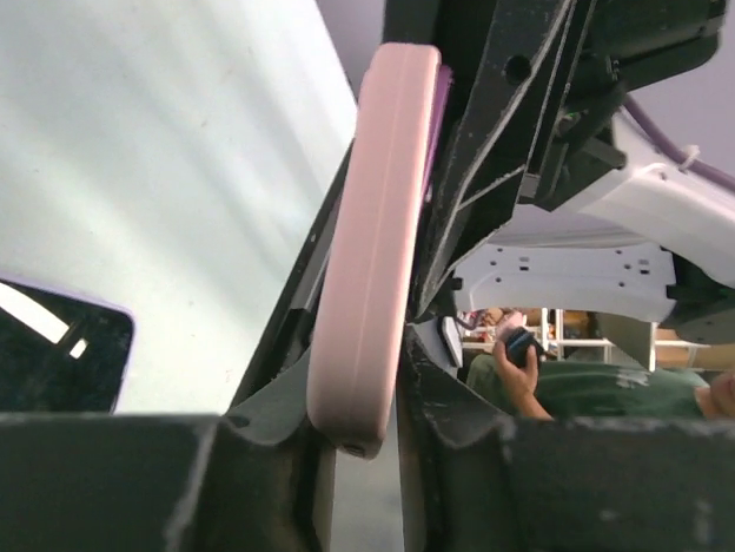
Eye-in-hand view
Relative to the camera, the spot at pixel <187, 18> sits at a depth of 35.2 cm.
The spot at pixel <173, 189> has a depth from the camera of 33.5 cm.
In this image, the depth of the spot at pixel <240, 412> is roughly 7.9 cm.
